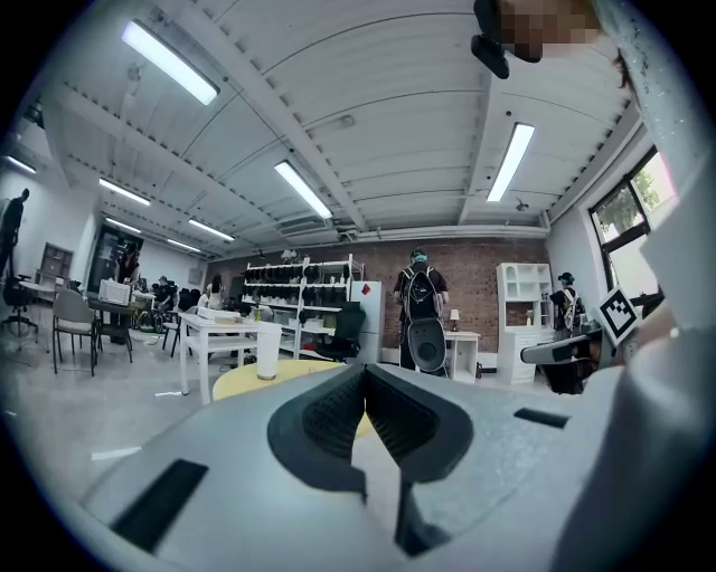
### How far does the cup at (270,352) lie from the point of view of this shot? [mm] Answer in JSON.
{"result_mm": 502}

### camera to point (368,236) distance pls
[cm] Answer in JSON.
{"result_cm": 324.1}

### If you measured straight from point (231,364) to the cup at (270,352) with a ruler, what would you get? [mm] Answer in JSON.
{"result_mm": 2321}

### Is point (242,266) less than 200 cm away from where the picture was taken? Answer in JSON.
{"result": false}

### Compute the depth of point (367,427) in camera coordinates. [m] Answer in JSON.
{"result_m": 0.314}

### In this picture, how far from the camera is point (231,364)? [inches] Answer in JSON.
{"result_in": 76.0}

